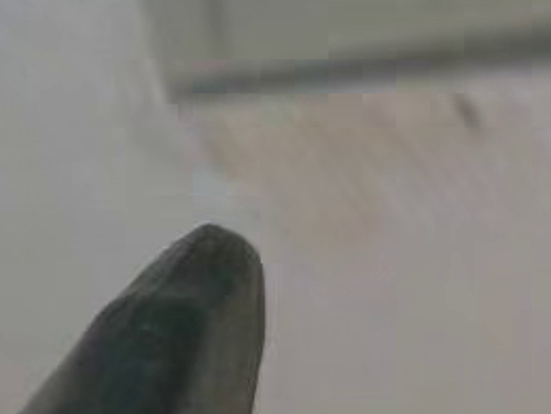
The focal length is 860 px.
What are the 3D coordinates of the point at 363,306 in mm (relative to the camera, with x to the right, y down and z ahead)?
(26, 30, 252)

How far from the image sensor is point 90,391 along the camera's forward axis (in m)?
0.069

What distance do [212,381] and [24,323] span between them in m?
0.288

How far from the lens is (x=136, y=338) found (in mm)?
74

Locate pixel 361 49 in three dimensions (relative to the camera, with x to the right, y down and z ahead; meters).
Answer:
(0.022, -0.040, 0.218)

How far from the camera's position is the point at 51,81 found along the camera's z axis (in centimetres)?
28.5

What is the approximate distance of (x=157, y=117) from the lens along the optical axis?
266 millimetres

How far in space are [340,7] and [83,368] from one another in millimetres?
161

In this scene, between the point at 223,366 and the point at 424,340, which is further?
the point at 424,340

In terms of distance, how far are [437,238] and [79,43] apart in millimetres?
124

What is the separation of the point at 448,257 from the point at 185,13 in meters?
0.099

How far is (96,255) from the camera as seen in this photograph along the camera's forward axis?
30.7 cm

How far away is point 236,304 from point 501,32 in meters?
0.133

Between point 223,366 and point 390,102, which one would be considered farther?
point 390,102

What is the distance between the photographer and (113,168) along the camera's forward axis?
285 millimetres

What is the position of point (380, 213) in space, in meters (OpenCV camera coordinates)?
(0.029, 0.002, 0.236)

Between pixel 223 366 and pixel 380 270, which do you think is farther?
pixel 380 270

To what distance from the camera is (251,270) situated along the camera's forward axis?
9.5 centimetres

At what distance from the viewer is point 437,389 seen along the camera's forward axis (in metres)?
0.248

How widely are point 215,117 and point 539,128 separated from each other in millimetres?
96

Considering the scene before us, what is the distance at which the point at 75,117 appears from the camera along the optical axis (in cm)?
28.6
